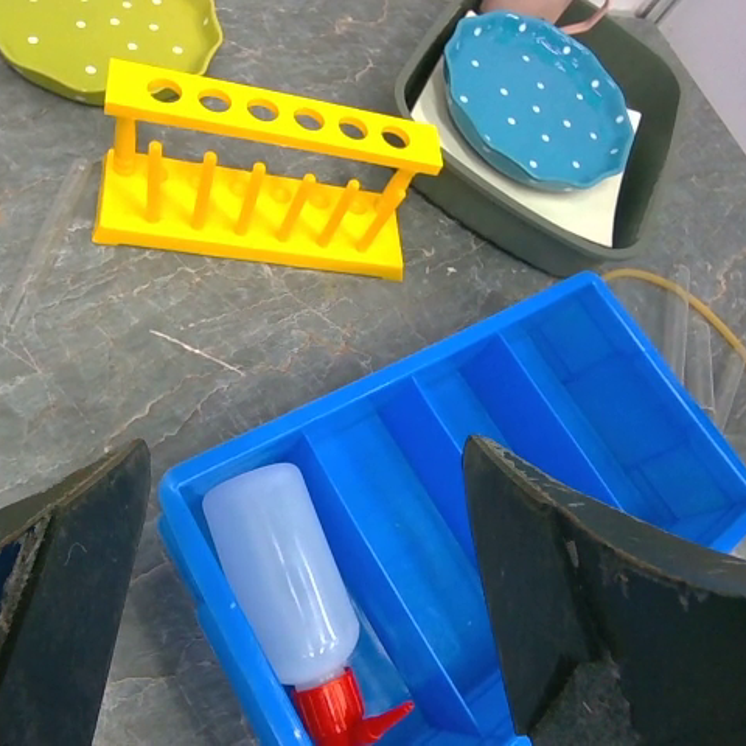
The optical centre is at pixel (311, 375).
Query: Please provide the x, y, z coordinates, in cm, of the bottle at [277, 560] in a frame centered at the closed fingertips of the gripper and aligned with the camera (x right, y down, z forward).
Result: (-1.6, 7.7, 16.4)
